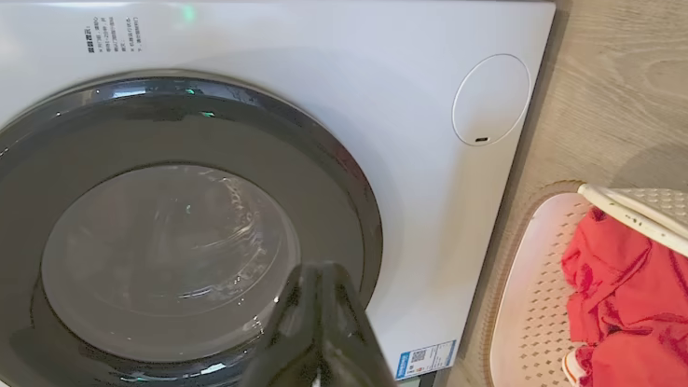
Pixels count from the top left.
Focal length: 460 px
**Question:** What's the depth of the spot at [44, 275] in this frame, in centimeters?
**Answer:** 49.3

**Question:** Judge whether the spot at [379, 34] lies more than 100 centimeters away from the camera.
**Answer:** No

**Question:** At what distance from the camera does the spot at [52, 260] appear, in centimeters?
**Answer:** 49.1

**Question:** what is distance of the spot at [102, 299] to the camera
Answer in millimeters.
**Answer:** 547

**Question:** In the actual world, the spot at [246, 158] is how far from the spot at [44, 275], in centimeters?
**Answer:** 27.1

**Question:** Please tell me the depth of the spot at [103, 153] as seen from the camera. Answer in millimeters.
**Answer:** 421

